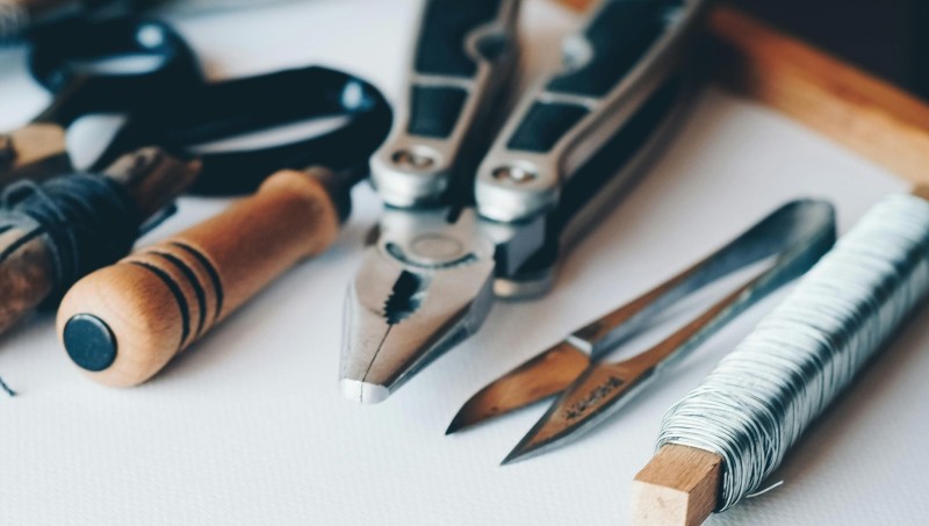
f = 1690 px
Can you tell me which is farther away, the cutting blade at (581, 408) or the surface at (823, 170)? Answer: surface at (823, 170)
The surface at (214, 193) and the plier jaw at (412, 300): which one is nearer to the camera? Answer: plier jaw at (412, 300)
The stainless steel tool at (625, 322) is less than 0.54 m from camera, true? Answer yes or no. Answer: Yes.
